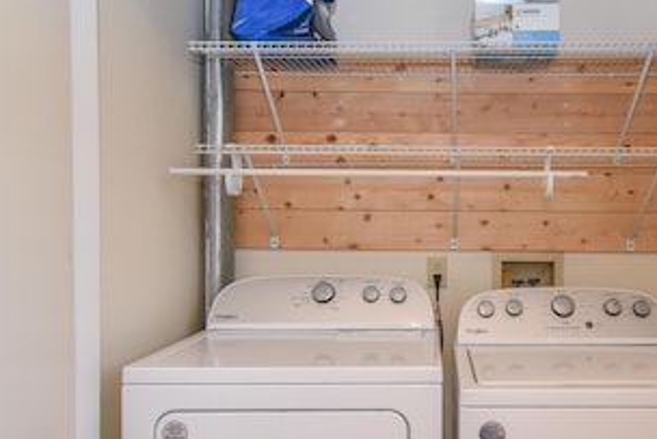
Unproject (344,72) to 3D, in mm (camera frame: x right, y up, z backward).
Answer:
(86, 549, -2078)

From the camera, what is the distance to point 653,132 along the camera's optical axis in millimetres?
1851

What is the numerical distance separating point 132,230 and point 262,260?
607 millimetres

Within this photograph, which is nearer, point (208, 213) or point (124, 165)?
point (124, 165)

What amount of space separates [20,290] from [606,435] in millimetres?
1281

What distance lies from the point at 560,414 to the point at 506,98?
4.04ft

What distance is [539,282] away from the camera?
6.44 ft

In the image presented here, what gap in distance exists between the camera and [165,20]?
1.84 meters

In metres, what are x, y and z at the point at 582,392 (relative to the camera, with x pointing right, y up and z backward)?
(0.60, -0.41, -1.15)

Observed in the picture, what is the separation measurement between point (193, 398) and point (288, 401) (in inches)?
8.7

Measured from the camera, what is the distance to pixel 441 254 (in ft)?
6.63

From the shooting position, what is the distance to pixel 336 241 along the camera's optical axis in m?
2.09

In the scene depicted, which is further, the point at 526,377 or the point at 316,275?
the point at 316,275

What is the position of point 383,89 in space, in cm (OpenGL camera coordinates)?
(23, 49, -206)

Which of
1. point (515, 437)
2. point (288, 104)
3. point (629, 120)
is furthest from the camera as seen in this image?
point (288, 104)

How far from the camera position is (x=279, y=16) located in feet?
5.87

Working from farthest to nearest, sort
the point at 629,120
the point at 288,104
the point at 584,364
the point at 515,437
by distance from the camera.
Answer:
the point at 288,104 → the point at 629,120 → the point at 584,364 → the point at 515,437

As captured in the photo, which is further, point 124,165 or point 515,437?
point 124,165

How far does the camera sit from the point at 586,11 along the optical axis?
1957mm

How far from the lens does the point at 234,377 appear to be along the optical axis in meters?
1.31

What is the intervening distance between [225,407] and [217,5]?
134cm

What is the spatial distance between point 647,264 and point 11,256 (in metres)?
1.96

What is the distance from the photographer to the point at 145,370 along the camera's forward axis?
135cm
